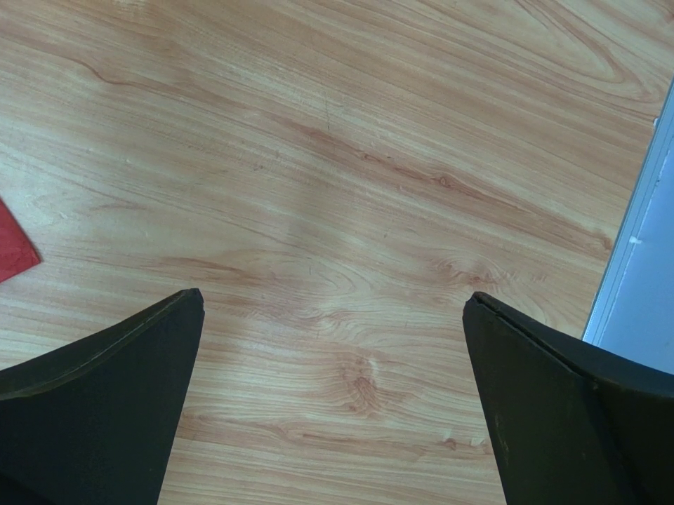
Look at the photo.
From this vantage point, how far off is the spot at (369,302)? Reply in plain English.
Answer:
About 12 inches from the camera.
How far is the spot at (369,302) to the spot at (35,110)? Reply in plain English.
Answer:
Looks like 8 inches.
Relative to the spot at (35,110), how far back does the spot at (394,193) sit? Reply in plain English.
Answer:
Roughly 2 inches farther from the camera.
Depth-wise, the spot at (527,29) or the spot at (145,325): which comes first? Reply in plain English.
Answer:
It's the spot at (145,325).
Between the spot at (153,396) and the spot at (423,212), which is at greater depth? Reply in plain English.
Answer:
The spot at (423,212) lies farther out.
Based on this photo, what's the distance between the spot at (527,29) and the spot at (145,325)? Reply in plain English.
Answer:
Looks like 12 inches.
